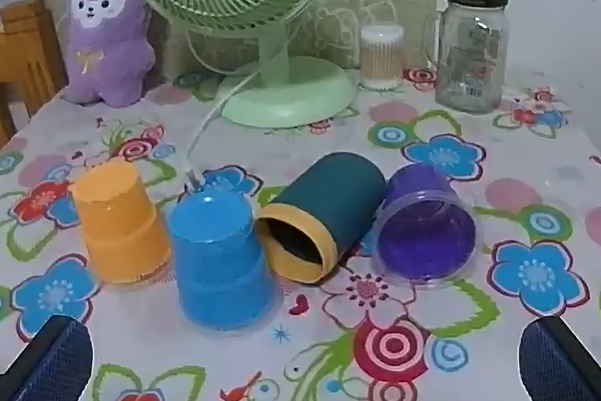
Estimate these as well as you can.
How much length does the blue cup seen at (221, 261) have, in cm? around 9.6 cm
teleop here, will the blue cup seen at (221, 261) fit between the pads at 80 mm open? yes
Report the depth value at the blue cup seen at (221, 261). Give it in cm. around 29.8 cm
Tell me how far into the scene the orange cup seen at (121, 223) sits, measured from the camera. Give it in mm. around 342 mm
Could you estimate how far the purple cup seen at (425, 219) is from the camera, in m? around 0.368 m
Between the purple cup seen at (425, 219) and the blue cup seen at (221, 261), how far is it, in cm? around 15.5 cm
